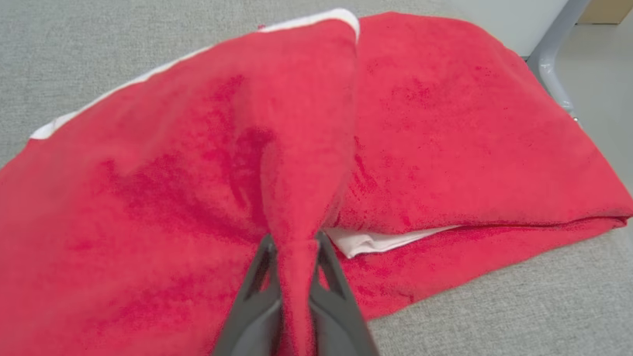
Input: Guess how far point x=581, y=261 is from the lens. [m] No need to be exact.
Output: ~0.22m.
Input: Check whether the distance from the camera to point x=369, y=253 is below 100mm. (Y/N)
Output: N.
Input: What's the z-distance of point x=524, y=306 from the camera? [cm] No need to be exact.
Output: ~19cm.
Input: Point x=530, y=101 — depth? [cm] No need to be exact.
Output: ~23cm.
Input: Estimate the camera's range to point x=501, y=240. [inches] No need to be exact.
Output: ~8in.
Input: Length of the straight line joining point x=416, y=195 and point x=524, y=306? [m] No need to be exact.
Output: ~0.08m.
